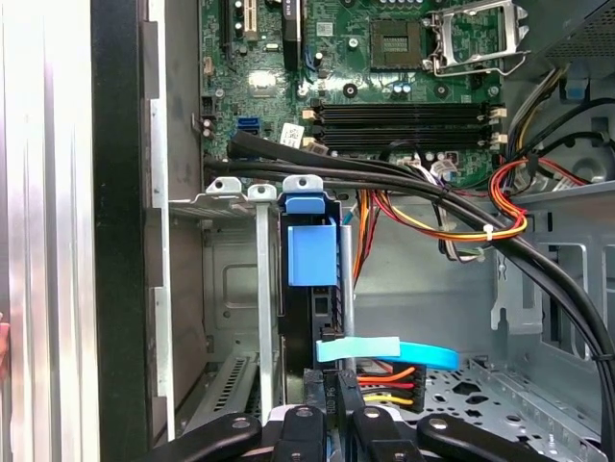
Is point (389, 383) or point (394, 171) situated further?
point (394, 171)

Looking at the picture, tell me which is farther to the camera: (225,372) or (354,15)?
(354,15)

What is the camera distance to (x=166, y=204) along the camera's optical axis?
6.06 inches

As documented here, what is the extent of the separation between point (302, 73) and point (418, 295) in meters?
0.21

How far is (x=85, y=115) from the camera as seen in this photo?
12.59 inches

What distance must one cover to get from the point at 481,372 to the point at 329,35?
0.968ft

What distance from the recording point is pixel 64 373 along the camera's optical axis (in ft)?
1.04

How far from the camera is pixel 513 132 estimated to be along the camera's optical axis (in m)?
0.30

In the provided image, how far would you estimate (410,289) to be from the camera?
0.33 m

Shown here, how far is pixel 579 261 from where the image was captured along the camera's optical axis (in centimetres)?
23.0

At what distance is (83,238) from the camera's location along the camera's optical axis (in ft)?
1.05

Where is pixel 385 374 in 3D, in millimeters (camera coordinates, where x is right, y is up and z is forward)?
(36, -64, 174)

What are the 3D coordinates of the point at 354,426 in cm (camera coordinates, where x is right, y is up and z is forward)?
(1.3, -5.5, 10.9)

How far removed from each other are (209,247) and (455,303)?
215mm

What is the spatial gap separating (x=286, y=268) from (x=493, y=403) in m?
0.18

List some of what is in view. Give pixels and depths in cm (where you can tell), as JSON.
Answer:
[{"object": "disk", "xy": [309, 308], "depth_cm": 16.9}, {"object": "light blue flat cable", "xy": [384, 351]}]

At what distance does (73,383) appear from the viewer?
0.32 metres

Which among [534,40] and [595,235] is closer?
[595,235]
